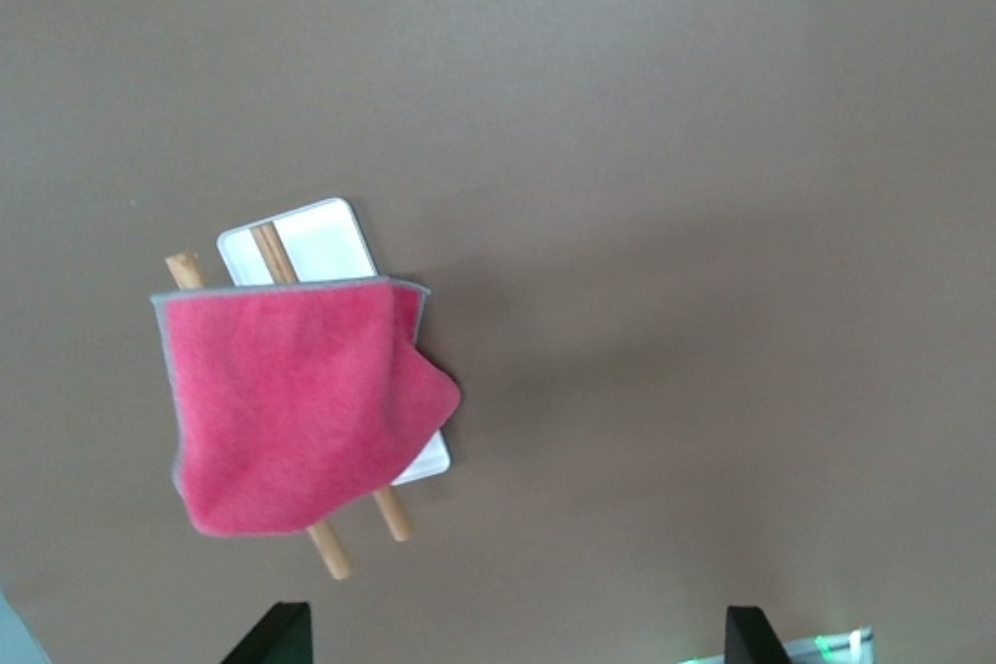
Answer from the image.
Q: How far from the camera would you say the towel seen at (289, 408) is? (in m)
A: 0.443 m
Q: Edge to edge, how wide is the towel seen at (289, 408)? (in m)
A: 0.149 m
